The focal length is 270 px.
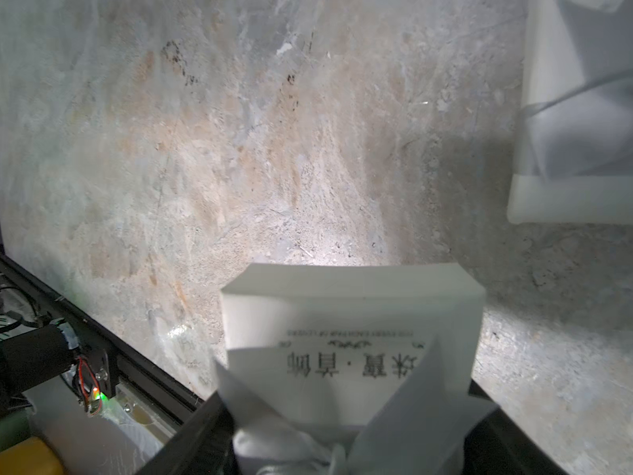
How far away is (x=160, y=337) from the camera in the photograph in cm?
29.2

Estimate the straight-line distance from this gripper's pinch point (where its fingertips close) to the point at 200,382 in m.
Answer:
0.22

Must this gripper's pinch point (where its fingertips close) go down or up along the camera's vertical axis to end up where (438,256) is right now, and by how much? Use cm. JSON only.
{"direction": "up", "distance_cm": 4.1}

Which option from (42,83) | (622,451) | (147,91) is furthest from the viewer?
(42,83)

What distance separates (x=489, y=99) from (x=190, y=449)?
0.507ft

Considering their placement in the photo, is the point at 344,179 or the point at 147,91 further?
the point at 147,91

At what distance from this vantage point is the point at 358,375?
0.07m

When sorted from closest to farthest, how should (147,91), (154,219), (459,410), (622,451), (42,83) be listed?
(459,410) → (622,451) → (147,91) → (154,219) → (42,83)

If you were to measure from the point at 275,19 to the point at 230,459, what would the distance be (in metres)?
0.20

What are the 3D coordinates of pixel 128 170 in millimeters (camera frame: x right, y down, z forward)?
(-175, -60, 271)

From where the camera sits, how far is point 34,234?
0.42 m

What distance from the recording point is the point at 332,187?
15.9 cm

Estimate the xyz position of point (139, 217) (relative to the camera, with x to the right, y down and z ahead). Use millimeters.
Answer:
(-168, -18, 275)

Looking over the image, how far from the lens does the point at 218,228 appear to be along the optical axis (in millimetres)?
218

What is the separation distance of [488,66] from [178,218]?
0.790 ft

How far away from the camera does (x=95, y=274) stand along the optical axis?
34.4 cm

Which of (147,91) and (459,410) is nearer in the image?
(459,410)

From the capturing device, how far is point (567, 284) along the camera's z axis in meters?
0.11

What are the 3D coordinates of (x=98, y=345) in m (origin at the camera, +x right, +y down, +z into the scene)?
(-0.258, 0.120, 0.350)

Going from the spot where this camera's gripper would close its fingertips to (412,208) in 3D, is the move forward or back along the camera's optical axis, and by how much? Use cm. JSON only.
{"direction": "forward", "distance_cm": 4.1}

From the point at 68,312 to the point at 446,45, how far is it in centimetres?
50.1

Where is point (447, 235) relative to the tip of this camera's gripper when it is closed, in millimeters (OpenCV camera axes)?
(56, -51, 34)

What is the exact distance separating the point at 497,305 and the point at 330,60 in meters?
0.15

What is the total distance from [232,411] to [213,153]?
172mm

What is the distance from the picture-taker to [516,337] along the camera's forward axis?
0.392 feet

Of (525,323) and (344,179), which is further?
(344,179)

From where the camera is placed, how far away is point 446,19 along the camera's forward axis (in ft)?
0.38
